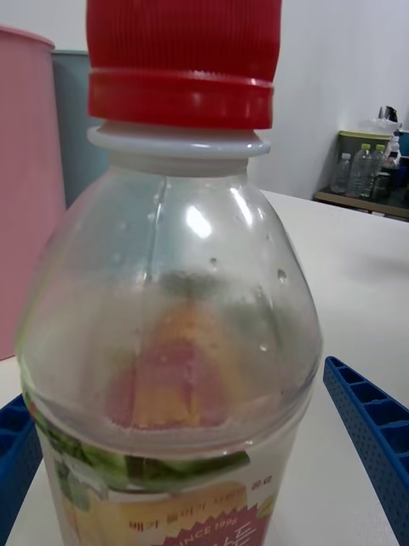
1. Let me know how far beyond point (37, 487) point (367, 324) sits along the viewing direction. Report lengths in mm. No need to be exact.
Roughly 158 millimetres.
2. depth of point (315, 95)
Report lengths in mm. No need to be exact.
Roughly 1054 millimetres.
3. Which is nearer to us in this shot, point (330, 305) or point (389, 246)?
Point (330, 305).
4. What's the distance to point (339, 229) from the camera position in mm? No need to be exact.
Roughly 606 millimetres.
